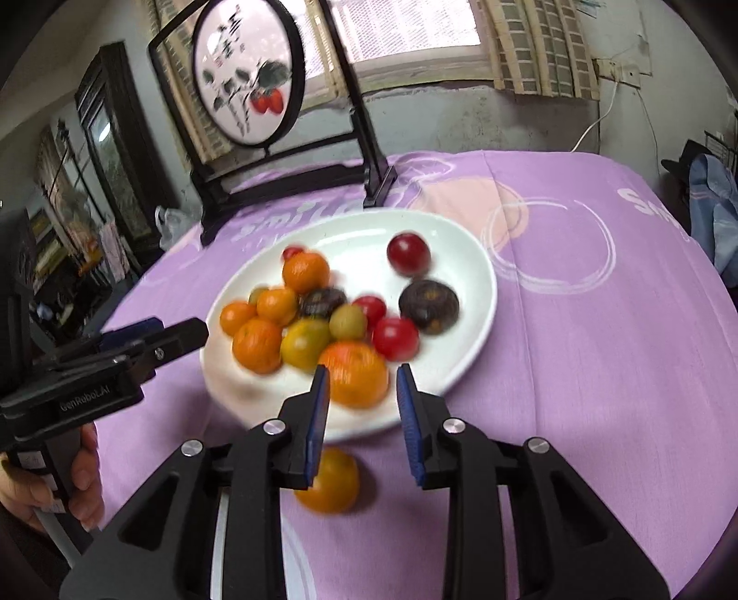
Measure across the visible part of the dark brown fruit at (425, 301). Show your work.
True size ≈ 4.4 cm
Endpoints: (407, 286), (453, 324)
Size in pixels = √((453 - 407)² + (324 - 286)²) = 60 px
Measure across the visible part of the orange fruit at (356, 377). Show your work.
True size ≈ 4.2 cm
Endpoints: (345, 341), (366, 407)
Size in pixels = √((366 - 345)² + (407 - 341)²) = 69 px
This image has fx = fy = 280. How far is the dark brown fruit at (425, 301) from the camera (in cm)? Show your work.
Distance = focal length · true size / size in pixels = 280 · 4.4 / 60 = 20.5 cm
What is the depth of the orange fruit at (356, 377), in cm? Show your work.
Distance = focal length · true size / size in pixels = 280 · 4.2 / 69 = 17.0 cm
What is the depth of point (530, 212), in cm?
26.3
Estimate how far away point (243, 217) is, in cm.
51.0
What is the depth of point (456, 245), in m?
0.240
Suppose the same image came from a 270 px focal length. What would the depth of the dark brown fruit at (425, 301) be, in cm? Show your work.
Distance = focal length · true size / size in pixels = 270 · 4.4 / 60 = 19.8 cm
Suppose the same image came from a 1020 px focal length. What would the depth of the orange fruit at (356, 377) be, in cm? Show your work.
Distance = focal length · true size / size in pixels = 1020 · 4.2 / 69 = 62.1 cm
